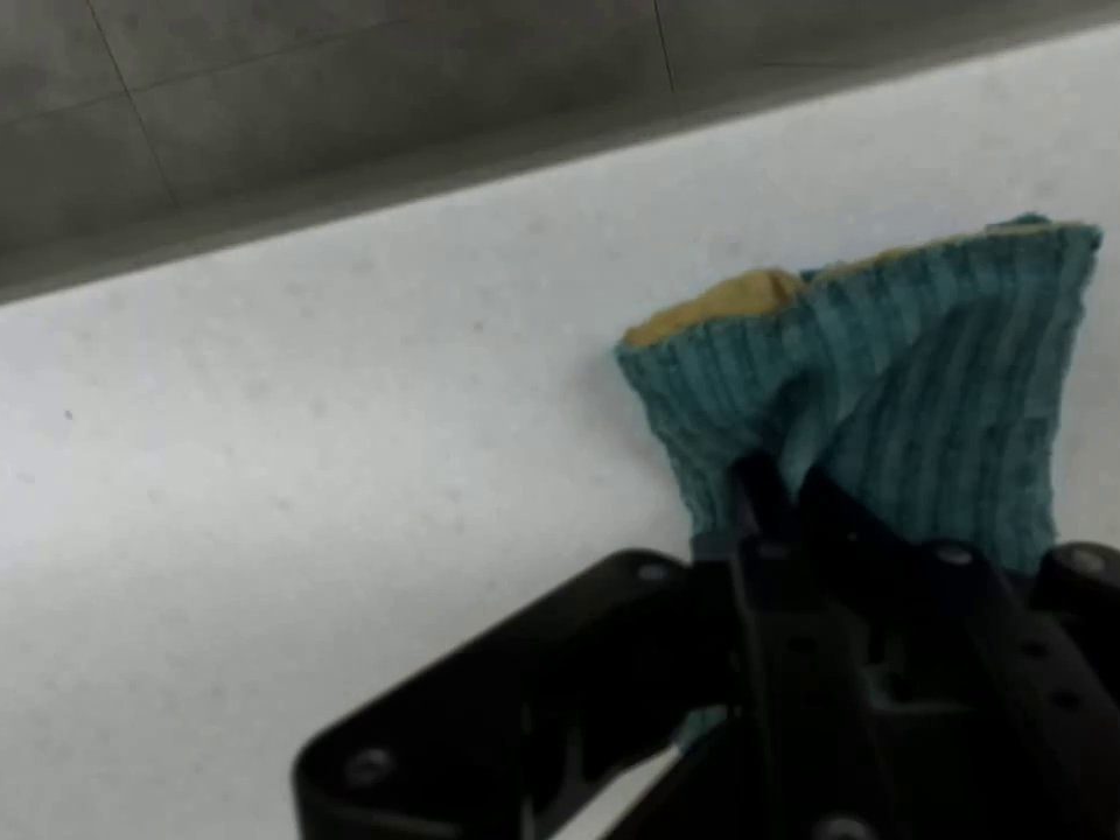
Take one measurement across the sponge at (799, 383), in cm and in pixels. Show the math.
Actual size ~ 7.7 cm
Edge pixels: (623, 374), (1062, 397)
Apparent size = sqrt((1062 - 623)**2 + (397 - 374)**2) = 440 px
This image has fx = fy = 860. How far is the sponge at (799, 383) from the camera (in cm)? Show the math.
Distance = focal length * actual size / apparent size = 860 * 7.7 / 440 = 15.1 cm
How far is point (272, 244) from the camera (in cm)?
16.3
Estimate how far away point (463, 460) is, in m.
0.179
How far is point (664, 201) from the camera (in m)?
0.159
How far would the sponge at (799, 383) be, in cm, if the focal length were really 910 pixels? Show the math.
Distance = focal length * actual size / apparent size = 910 * 7.7 / 440 = 15.9 cm
